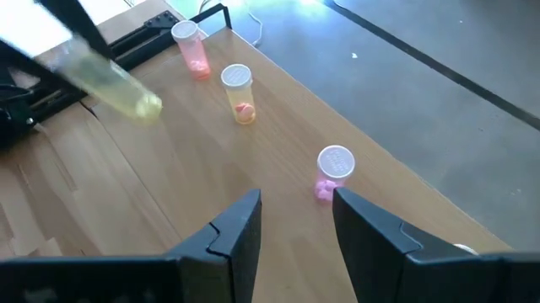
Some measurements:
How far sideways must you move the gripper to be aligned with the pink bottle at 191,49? The horizontal offset in the image from the tool tip to the pink bottle at 191,49 is 100mm left.
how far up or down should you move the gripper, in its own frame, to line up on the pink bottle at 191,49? In the wrist camera image, the vertical offset of the pink bottle at 191,49 from the gripper's pointing line is 57mm up.
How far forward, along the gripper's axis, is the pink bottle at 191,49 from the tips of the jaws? For the fingertips to be even with the pink bottle at 191,49, the arm must advance 213mm.
